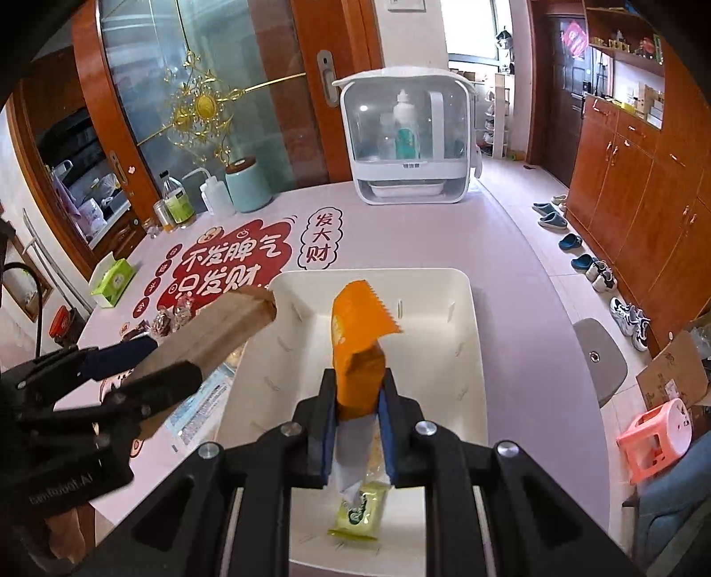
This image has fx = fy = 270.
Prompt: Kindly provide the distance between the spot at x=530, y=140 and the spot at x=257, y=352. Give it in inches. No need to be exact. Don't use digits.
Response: One hundred twenty-nine inches

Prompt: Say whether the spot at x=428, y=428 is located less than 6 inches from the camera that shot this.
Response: Yes

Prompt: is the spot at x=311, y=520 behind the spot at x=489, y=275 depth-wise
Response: No

